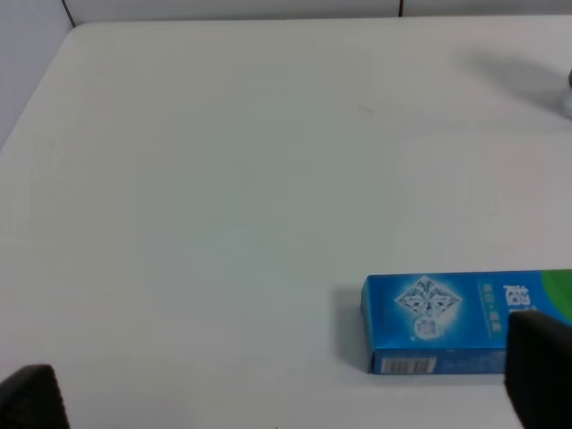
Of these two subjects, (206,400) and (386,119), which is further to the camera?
(386,119)

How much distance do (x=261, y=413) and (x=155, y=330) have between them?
0.098 meters

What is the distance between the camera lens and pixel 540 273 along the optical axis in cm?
35.3

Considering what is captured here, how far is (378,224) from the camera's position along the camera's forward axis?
0.444 meters

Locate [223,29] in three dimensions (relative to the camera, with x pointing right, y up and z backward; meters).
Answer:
(-0.073, 0.215, -0.648)

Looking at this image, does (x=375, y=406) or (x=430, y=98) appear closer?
(x=375, y=406)

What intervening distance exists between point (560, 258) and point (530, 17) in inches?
13.76

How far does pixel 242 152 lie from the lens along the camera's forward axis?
508 millimetres

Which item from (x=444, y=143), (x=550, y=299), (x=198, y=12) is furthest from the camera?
(x=198, y=12)

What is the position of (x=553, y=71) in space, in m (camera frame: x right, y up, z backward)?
(0.277, 0.144, -0.565)

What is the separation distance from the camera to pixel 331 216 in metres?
0.452

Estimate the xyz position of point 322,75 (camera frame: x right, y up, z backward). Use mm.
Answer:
(40, 145, -580)

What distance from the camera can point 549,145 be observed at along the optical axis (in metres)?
0.496

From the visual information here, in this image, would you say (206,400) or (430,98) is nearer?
(206,400)

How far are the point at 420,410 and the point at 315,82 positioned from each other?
13.82 inches

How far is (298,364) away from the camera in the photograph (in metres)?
0.368

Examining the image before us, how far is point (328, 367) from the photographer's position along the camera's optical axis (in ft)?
1.198

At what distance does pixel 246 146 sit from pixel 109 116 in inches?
5.87

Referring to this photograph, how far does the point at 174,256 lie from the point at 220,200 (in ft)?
0.219

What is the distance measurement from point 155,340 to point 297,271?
11.5 centimetres

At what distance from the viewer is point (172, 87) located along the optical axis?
1.900 feet

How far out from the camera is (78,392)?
362 millimetres

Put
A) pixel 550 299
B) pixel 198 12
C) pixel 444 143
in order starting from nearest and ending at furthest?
pixel 550 299, pixel 444 143, pixel 198 12
